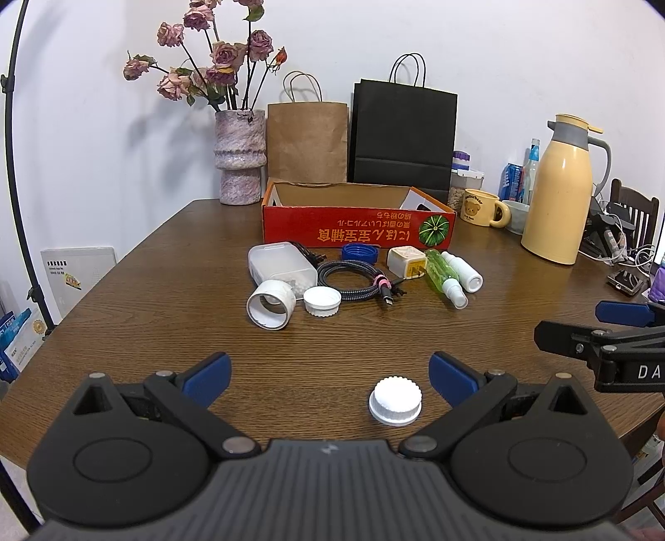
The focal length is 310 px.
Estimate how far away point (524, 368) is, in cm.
26.2
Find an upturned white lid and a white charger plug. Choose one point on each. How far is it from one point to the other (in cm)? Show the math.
Upturned white lid: at (322, 302), depth ≈ 33.2 cm
White charger plug: at (406, 261), depth ≈ 40.9 cm
Gap in the image plane ≈ 12.0 cm
Depth gap = 40.9 − 33.2 = 7.7 cm
Total distance = √(gap in the image plane² + depth gap²) = √(12.0² + 7.7²) = 14.3 cm
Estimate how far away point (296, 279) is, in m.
0.348
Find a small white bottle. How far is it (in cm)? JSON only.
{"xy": [462, 271], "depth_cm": 40.5}
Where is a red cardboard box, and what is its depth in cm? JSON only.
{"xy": [358, 233], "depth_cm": 50.3}
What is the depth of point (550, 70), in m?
0.681
